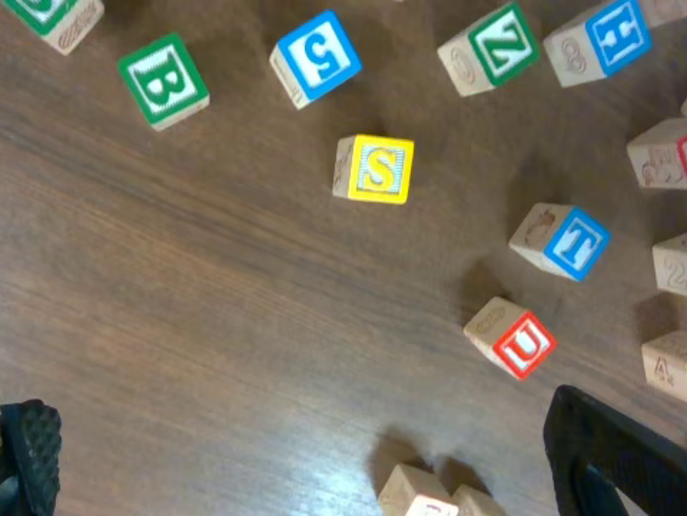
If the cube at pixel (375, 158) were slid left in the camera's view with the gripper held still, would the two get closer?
yes

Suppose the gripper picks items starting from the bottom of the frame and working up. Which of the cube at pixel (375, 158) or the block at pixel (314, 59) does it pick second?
the block

